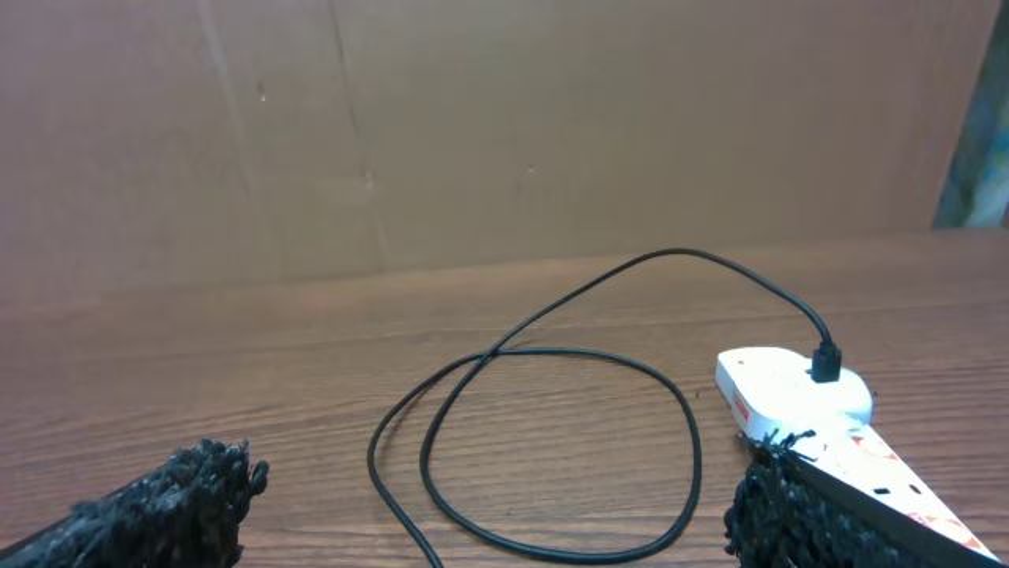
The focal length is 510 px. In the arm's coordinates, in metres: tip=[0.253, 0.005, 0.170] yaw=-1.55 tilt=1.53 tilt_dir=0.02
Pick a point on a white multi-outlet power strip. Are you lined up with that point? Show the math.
White multi-outlet power strip: at (782, 404)
Going straight down, the gripper lands: below the picture
Error right in the picture ≈ 0.148 m
Error up in the picture ≈ 0.159 m
Picture right, in the arm's axes = (cos(yaw), sin(yaw)) = (cos(-1.55), sin(-1.55)) = (0.021, -1.000)
Picture up, in the arm's axes = (-sin(yaw), cos(yaw)) = (1.000, 0.021)
Move = error right · picture right + error up · picture up = 0.148 · (0.021, -1.000) + 0.159 · (1.000, 0.021) = (0.162, -0.145) m
New position = tip + move = (0.253, 0.005) + (0.162, -0.145) = (0.415, -0.140) m
Length of the move = √(0.162² + (-0.145)²) = 0.217 m
Lined up (within 0.02 m)? 0.217 ≥ 0.02, so no
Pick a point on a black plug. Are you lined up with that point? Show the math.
Black plug: at (825, 371)
Going straight down, the gripper lands: below the picture
Error right in the picture ≈ 0.176 m
Error up in the picture ≈ 0.169 m
Picture right, in the arm's axes = (cos(yaw), sin(yaw)) = (cos(-1.55), sin(-1.55)) = (0.021, -1.000)
Picture up, in the arm's axes = (-sin(yaw), cos(yaw)) = (1.000, 0.021)
Move = error right · picture right + error up · picture up = 0.176 · (0.021, -1.000) + 0.169 · (1.000, 0.021) = (0.173, -0.172) m
New position = tip + move = (0.253, 0.005) + (0.173, -0.172) = (0.426, -0.167) m
Length of the move = √(0.173² + (-0.172)²) = 0.244 m
Lined up (within 0.02 m)? 0.244 ≥ 0.02, so no
